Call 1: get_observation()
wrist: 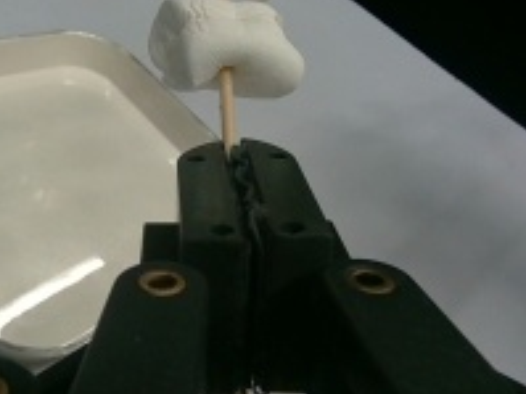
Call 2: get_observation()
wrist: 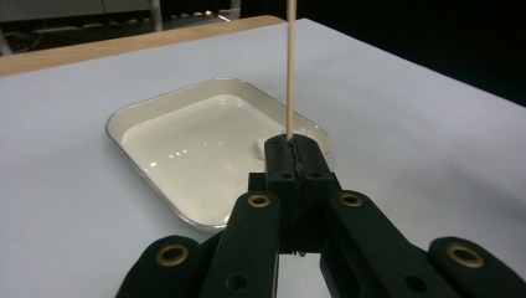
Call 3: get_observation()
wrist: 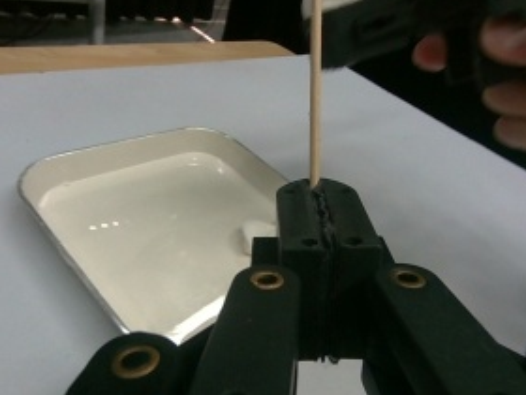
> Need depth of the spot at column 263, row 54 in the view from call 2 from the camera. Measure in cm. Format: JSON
{"answer_cm": 41.1}
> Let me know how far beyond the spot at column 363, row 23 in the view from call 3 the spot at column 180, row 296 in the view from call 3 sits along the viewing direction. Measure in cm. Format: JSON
{"answer_cm": 4.1}
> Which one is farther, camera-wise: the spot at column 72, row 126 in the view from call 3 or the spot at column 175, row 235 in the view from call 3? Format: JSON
{"answer": "spot at column 72, row 126 in the view from call 3"}
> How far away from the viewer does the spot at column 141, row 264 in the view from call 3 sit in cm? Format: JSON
{"answer_cm": 21.9}
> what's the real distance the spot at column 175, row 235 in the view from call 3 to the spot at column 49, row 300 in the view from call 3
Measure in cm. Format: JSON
{"answer_cm": 7.4}
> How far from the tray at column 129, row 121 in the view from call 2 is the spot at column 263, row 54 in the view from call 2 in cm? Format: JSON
{"answer_cm": 24.2}
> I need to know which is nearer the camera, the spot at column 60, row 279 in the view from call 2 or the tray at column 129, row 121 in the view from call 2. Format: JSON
{"answer": "spot at column 60, row 279 in the view from call 2"}
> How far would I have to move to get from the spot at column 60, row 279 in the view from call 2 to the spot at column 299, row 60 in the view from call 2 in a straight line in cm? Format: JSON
{"answer_cm": 37.7}
